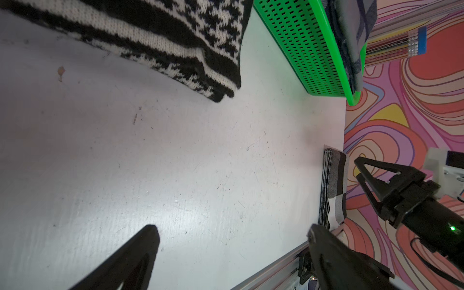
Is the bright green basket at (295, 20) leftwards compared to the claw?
no

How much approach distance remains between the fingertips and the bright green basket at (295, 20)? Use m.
~0.240 metres

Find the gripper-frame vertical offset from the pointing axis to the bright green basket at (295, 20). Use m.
up by 0.133 metres

